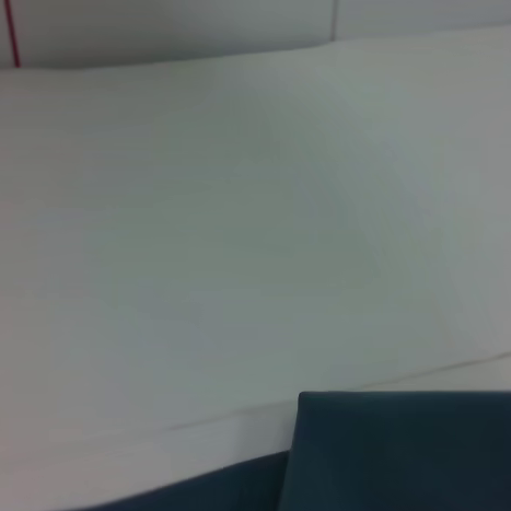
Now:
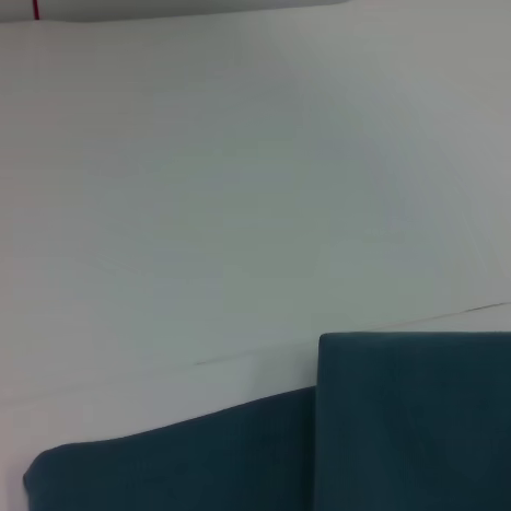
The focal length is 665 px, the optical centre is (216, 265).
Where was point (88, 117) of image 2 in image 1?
[68, 167]
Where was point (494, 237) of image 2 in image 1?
[470, 290]
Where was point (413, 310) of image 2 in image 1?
[392, 366]
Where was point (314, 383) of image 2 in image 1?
[289, 447]
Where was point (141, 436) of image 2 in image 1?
[117, 506]
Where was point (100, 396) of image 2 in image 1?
[75, 463]
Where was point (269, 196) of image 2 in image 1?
[248, 247]
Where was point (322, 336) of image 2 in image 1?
[300, 394]
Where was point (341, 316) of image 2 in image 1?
[321, 374]
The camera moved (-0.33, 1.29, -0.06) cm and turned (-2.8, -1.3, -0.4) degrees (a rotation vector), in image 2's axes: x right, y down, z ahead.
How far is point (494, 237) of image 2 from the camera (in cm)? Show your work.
Match in image 1: (470, 290)
Lens distortion: small
Corrected for the turn = (470, 290) rotated by (2.8, 1.3, 0.4) degrees = (487, 259)
Parallax in y = 259 - 237 = 22 px
Pixels from centre = 259 - 265 = -6 px
Depth = (focal length · move down - pixels from centre · move ahead) / parallax = (665 · 1.29 - (-6) · (-0.06)) / 22 = (857.85 - 0.36) / 22 = 857.49 / 22 = 39.0 cm
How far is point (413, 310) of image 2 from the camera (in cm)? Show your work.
Match in image 1: (392, 366)
Lens distortion: small
Corrected for the turn = (392, 366) rotated by (2.8, 1.3, 0.4) degrees = (406, 335)
Parallax in y = 335 - 310 = 25 px
Pixels from centre = 335 - 265 = 70 px
Depth = (focal length · move down - pixels from centre · move ahead) / parallax = (665 · 1.29 - 70 · (-0.06)) / 25 = (857.85 - (-4.2)) / 25 = 862.05 / 25 = 34.5 cm
